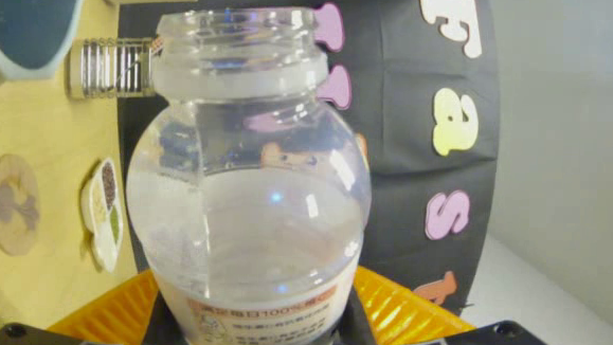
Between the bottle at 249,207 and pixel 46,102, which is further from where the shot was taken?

pixel 46,102

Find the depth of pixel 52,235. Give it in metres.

0.234 meters

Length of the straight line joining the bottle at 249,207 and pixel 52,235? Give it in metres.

0.261 meters

